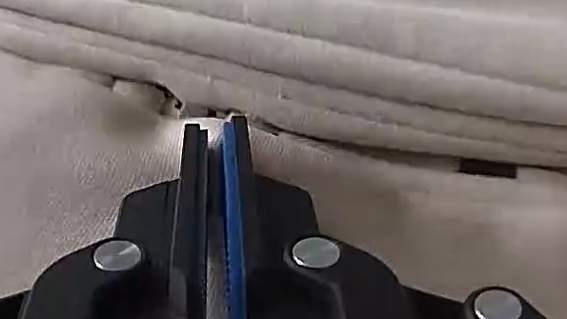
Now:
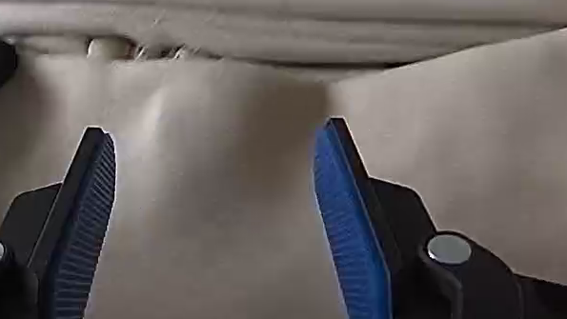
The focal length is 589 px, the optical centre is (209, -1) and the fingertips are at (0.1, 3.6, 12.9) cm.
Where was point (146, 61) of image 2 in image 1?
[187, 119]
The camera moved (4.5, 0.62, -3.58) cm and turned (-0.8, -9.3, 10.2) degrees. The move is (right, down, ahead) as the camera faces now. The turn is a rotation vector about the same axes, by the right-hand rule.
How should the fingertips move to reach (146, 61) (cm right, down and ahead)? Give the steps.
In image 1: (187, 119)
Lens distortion: small
Without the rotation = (187, 119) rotated by (0.8, 9.3, -10.2) degrees = (304, 105)
Parallax in x = 304 - 146 = 158 px
Pixels from centre = 304 - 209 = 95 px
Depth = (focal length * move right - pixels from centre * move ahead) / parallax = (589 * 4.5 - 95 * (-3.58)) / 158 = (2650.5 - (-340.1)) / 158 = 2990.6 / 158 = 18.9 cm
Right of the camera = (x - centre x) * depth / focal length = (146 - 209) * 18.9 / 589 = -2.0 cm
Down from the camera = (y - centre y) * depth / focal length = (61 - (-1)) * 18.9 / 589 = 2.0 cm
From the fingertips = (right, down, depth) - fingertips = (-2.0, 2.0, 18.9) - (0.1, 3.6, 12.9) = (-2.1, -1.6, 6.0) cm
Would the fingertips close on that exact spot? no
